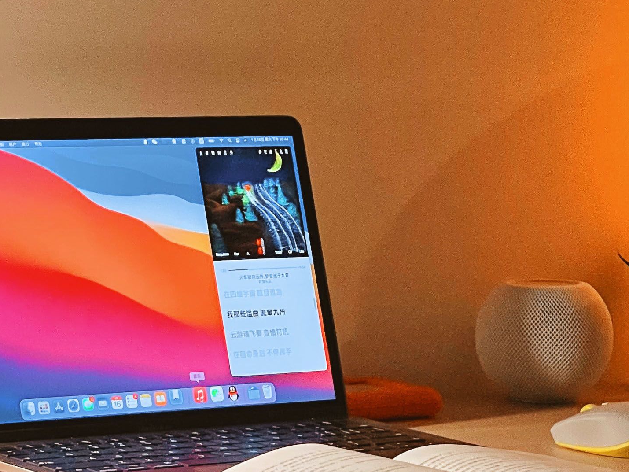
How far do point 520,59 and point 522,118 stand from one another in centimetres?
6

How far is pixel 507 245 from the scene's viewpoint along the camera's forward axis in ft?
5.37

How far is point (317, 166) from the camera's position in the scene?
1.52 m

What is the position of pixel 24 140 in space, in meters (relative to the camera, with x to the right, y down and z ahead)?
(-0.25, -0.08, 1.26)

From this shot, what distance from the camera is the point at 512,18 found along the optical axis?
5.34ft

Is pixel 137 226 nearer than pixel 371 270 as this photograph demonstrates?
Yes

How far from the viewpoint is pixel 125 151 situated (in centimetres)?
131

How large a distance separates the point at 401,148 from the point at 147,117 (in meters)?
0.33

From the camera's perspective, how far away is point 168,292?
129 cm

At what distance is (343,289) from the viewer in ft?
5.04

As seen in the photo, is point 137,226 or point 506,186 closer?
point 137,226

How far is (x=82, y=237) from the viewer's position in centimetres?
126

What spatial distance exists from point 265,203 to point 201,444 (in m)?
0.28

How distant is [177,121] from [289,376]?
25 centimetres

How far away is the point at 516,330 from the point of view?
4.80ft

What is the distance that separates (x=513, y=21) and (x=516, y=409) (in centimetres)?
44

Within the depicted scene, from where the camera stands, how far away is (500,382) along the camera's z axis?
149cm

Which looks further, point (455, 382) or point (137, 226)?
point (455, 382)

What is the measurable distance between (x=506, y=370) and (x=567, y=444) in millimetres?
243

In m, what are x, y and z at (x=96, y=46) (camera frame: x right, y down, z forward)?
(-0.21, -0.18, 1.40)

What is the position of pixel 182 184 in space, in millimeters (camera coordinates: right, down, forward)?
(-119, -47, 1326)
